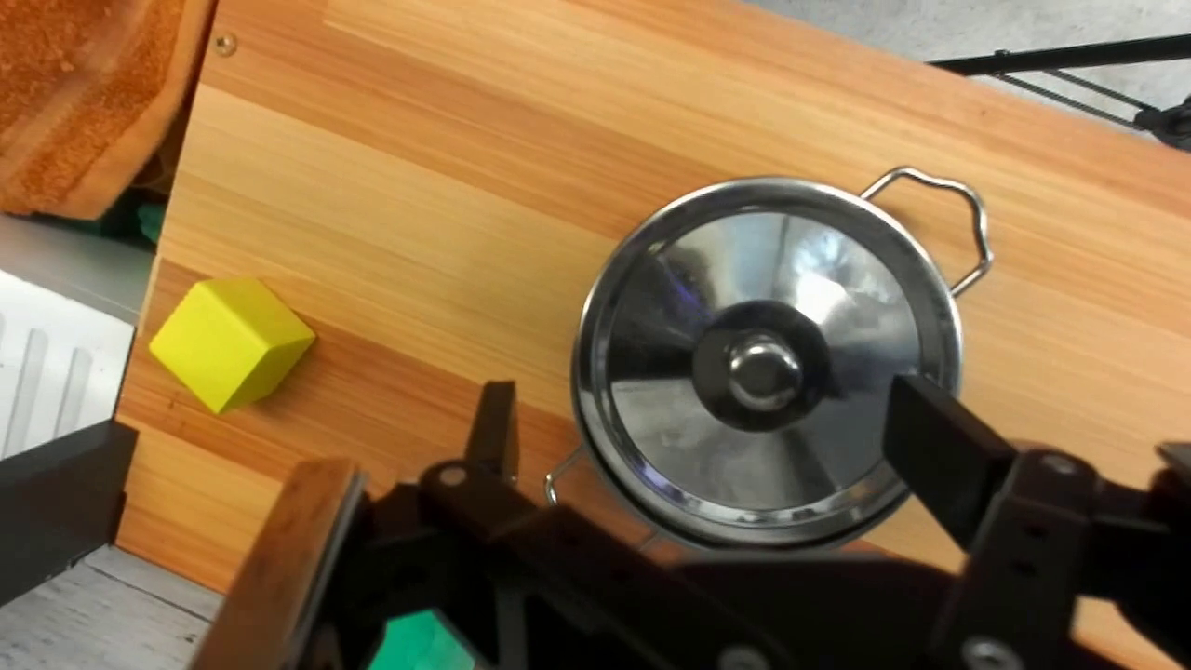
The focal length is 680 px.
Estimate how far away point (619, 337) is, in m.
0.208
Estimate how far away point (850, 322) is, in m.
0.199
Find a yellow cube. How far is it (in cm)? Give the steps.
Pixel: (229, 342)
Edge pixels: (184, 297), (276, 384)
Apparent span = √((276 − 184)² + (384 − 297)²) = 127 px
Real span ≈ 4.0 cm
Distance from the camera = focal length × real span ÷ apparent span = 680 × 4.0 ÷ 127 = 21.4 cm
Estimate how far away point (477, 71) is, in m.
0.217
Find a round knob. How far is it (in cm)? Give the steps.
Pixel: (763, 361)
Edge pixels: (765, 333), (765, 410)
Apparent span = 410 − 333 = 77 px
Real span ≈ 2.3 cm
Distance from the camera = focal length × real span ÷ apparent span = 680 × 2.3 ÷ 77 = 20.3 cm
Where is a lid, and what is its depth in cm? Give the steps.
Pixel: (770, 301)
Edge pixels: (574, 361), (959, 361)
Apparent span = 959 − 574 = 385 px
Real span ≈ 11.0 cm
Distance from the camera = focal length × real span ÷ apparent span = 680 × 11.0 ÷ 385 = 19.4 cm
